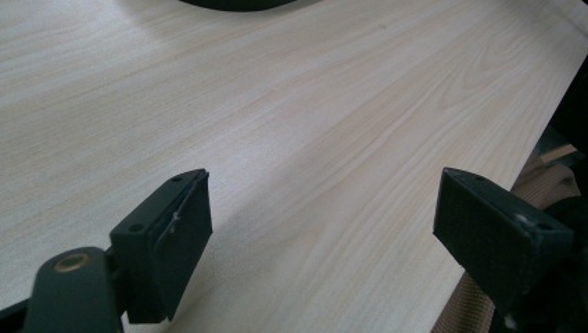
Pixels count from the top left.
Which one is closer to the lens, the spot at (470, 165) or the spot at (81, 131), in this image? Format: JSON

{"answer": "spot at (81, 131)"}

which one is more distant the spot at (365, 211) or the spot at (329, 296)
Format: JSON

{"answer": "spot at (365, 211)"}

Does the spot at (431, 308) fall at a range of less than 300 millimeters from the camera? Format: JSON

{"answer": true}

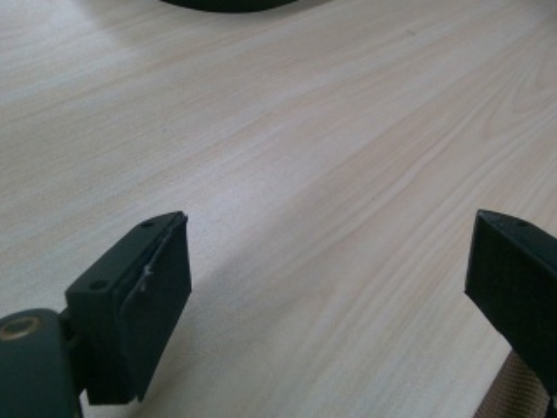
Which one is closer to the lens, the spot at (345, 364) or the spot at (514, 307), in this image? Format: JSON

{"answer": "spot at (514, 307)"}

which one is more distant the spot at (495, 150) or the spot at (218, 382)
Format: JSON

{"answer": "spot at (495, 150)"}

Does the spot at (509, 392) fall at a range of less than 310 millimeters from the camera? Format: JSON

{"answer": true}

